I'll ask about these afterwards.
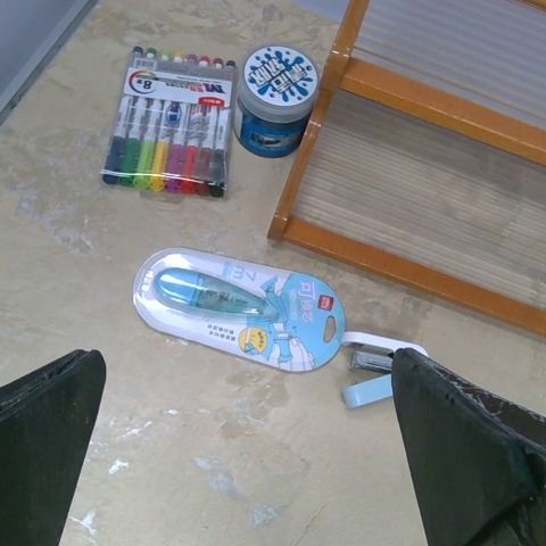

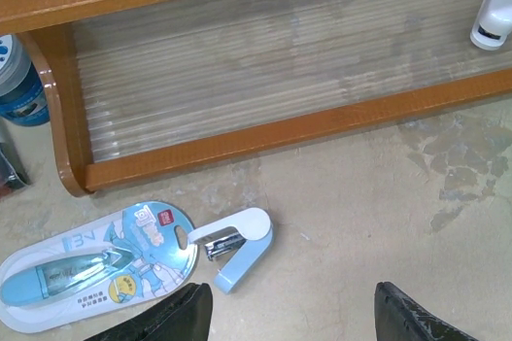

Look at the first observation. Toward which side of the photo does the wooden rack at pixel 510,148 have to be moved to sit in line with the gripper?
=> Left.
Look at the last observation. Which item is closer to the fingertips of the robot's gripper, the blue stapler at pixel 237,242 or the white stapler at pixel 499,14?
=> The blue stapler.
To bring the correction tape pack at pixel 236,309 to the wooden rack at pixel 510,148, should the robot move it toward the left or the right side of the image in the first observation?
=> Right.
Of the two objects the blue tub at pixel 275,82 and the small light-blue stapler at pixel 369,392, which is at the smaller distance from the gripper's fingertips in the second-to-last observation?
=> The small light-blue stapler.
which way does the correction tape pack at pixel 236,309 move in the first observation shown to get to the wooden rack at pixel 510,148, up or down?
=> Up.
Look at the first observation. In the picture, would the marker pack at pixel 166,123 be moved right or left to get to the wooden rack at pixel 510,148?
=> Right.
